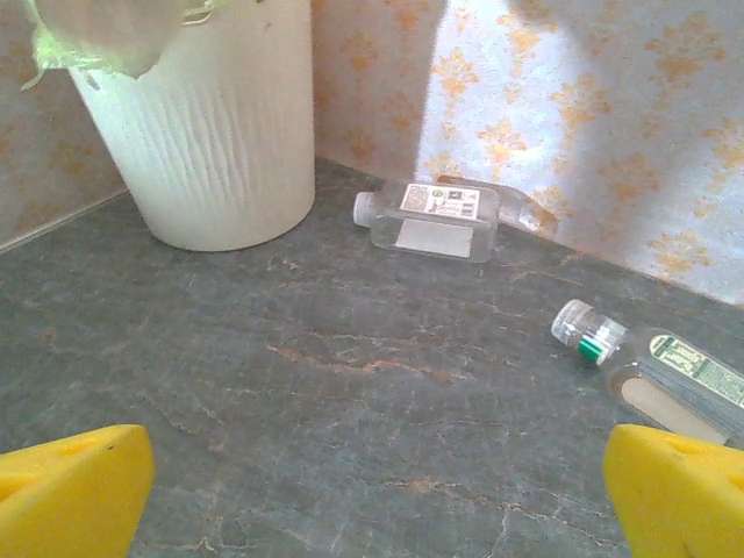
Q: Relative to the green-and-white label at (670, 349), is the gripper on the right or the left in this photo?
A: left
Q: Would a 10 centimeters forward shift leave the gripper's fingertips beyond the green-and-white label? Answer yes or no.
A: no
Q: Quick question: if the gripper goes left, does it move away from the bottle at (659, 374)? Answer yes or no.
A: yes
